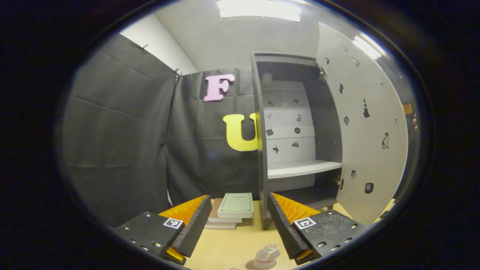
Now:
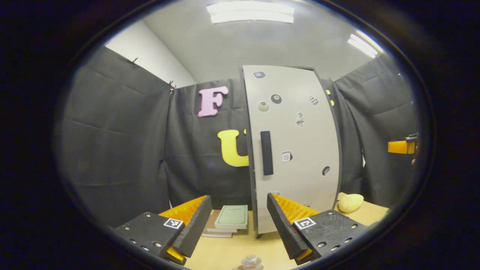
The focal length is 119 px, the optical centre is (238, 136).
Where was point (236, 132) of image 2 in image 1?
[241, 116]
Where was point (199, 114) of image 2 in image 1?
[205, 98]
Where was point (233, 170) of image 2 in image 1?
[237, 155]
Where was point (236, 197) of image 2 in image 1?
[239, 184]
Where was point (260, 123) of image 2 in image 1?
moved
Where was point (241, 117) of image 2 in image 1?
[247, 103]
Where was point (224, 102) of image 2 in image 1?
[230, 89]
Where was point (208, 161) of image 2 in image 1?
[211, 145]
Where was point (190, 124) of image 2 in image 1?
[194, 108]
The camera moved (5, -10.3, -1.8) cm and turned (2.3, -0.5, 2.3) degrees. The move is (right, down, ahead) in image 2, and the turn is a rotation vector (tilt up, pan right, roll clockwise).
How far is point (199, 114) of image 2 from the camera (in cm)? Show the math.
Same point in image 1: (205, 98)
Lens distortion: too large to triangulate
Depth by eye ≈ 104.8 cm
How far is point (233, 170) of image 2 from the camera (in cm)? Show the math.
Same point in image 1: (237, 155)
Lens distortion: too large to triangulate
Depth by eye ≈ 88.6 cm
